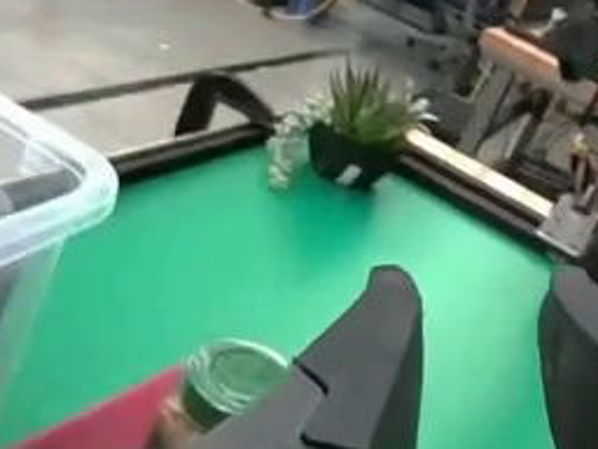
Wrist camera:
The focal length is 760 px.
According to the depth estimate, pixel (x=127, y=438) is 341mm from the camera.
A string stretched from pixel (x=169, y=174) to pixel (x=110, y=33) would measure 2853mm.
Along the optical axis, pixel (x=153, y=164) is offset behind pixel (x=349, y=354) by 577mm.
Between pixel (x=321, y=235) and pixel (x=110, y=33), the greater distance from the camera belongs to pixel (x=110, y=33).
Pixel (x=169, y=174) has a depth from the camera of 669mm.
